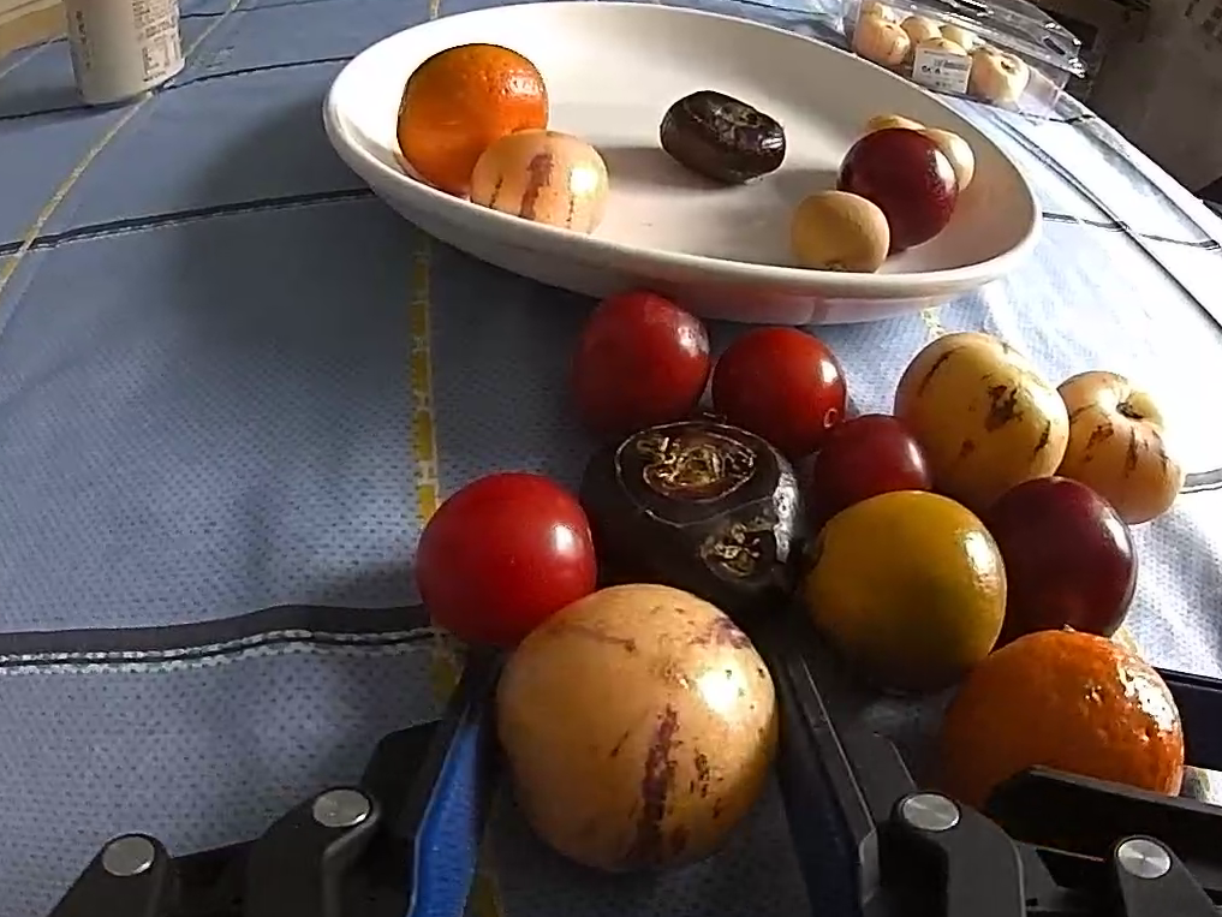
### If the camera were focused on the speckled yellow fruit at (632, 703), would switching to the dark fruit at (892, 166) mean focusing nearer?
no

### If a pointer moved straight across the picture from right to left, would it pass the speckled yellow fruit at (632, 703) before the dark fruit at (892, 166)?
no

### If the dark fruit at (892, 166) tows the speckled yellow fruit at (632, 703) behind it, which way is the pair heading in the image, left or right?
right

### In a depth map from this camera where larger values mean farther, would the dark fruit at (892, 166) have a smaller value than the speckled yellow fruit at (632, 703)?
no

